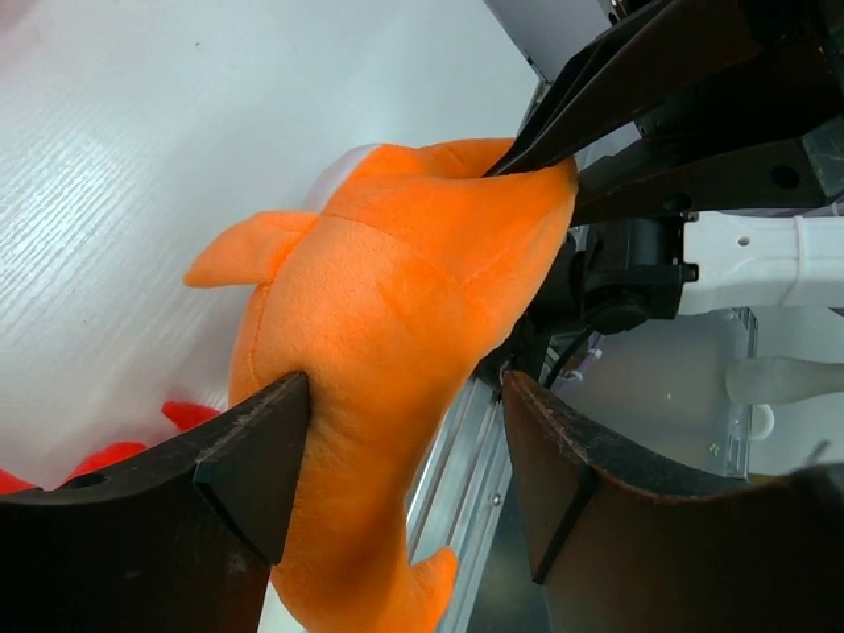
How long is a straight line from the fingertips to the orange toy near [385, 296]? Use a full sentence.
From the fingertips, the distance to the orange toy near [385, 296] comes to 2.5 centimeters.
